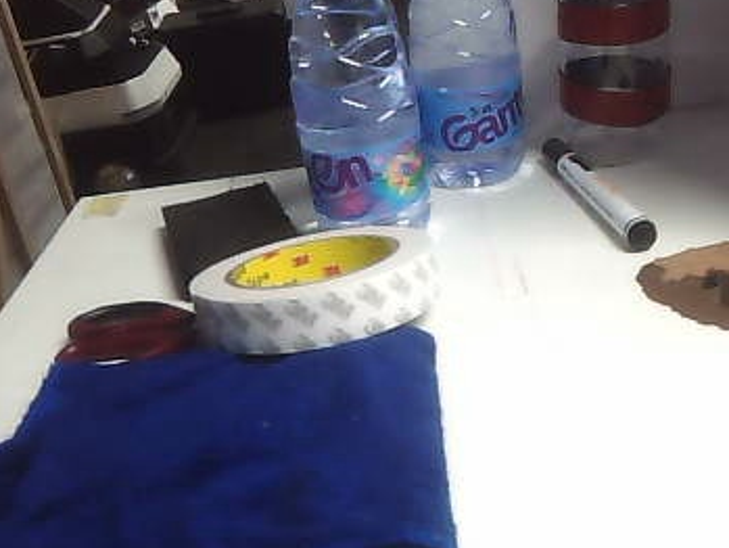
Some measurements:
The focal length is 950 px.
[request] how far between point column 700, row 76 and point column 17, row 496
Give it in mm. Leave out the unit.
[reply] 512
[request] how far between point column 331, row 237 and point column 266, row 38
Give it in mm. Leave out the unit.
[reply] 3089
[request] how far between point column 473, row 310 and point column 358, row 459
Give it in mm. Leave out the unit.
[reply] 127
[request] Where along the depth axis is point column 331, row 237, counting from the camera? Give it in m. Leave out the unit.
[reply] 0.482
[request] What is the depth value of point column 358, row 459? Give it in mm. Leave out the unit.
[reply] 346
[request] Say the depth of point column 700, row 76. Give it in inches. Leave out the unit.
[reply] 25.6
